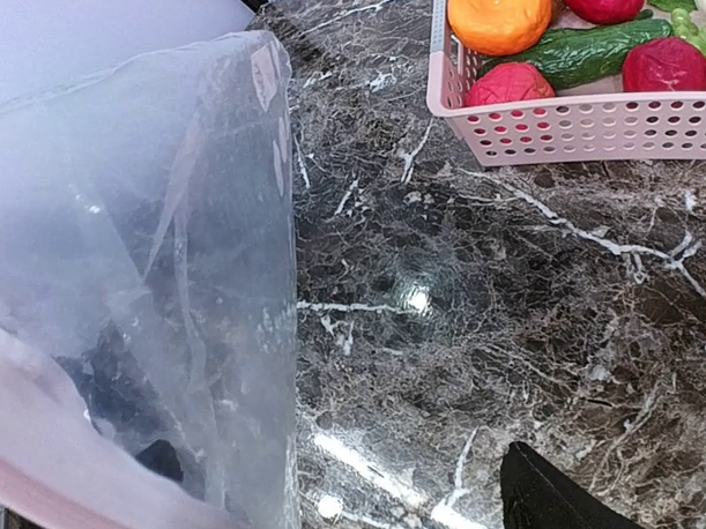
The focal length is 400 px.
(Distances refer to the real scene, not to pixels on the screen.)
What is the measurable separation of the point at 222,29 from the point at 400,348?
0.728 meters

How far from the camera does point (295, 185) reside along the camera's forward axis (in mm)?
417

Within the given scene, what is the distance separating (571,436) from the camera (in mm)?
209

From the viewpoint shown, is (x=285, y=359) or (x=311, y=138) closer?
(x=285, y=359)

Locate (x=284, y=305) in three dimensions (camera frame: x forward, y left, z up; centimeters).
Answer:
(39.6, 6.9, -4.2)

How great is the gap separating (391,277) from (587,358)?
16.4 cm

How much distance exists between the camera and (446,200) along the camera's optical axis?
313mm

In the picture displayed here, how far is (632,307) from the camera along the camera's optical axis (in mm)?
212

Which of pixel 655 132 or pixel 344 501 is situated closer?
pixel 655 132

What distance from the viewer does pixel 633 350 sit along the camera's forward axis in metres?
0.204

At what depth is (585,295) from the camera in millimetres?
233

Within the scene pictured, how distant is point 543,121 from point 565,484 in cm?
22.1

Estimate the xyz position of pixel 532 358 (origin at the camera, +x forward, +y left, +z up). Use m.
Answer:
(0.240, -0.119, -0.062)

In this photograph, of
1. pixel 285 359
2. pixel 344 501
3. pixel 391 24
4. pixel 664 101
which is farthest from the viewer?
pixel 391 24

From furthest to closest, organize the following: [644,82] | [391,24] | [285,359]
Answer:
[391,24] > [285,359] > [644,82]

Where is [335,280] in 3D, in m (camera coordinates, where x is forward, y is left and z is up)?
(0.348, 0.015, -0.014)

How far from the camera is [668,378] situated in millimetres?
186

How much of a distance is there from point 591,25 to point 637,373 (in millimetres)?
279

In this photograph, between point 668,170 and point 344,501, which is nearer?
point 668,170

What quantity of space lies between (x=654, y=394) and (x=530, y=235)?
0.141m

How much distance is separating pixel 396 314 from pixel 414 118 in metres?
0.187

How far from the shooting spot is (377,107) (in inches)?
15.33

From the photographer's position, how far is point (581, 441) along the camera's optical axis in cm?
20.4
